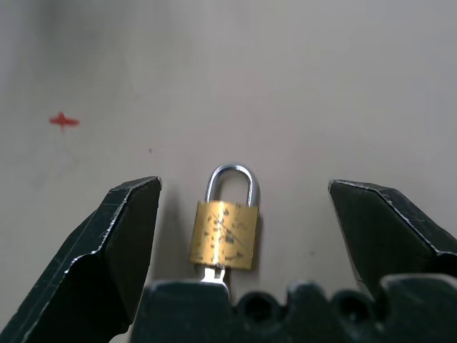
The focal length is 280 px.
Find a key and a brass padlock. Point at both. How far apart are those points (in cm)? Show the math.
Key: pixel (215, 272), depth ≈ 10.1 cm
Brass padlock: pixel (223, 234), depth ≈ 9.7 cm
Difference in the image plane ≈ 1.5 cm
Depth difference = 10.1 - 9.7 = 0.4 cm
Total distance = √(difference in the image plane² + depth difference²) = √(1.5² + 0.4²) = 1.6 cm
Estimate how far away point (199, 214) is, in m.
0.104
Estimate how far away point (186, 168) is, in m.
0.120
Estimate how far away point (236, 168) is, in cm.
11.5
